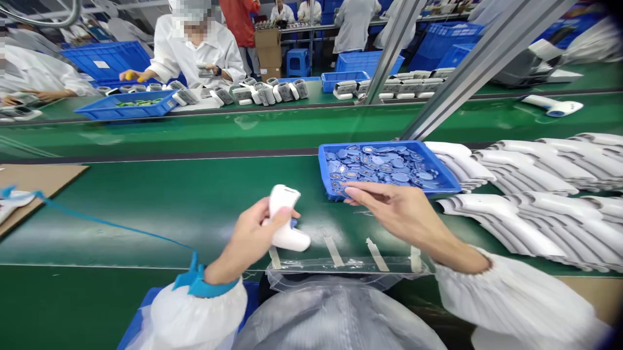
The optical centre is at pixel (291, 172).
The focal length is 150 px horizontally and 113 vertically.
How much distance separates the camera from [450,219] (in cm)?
32.1

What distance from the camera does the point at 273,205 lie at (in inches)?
9.23

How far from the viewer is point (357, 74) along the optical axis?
742mm

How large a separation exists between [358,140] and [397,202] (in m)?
0.92

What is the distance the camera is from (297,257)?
28.9 centimetres

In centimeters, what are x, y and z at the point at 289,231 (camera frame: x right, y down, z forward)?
(-0.3, 13.0, 25.1)

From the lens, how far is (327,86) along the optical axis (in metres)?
0.70

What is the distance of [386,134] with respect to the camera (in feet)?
3.15

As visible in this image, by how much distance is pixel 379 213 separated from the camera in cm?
19.3

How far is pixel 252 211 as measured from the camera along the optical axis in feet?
0.74

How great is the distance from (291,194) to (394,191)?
0.448 ft

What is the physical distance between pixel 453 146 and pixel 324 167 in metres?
0.31

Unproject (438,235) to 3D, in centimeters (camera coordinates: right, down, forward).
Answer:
(15.3, 8.7, 15.7)

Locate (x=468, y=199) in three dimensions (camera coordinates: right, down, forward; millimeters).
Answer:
(339, 68, 288)

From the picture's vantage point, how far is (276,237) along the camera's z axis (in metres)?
0.25
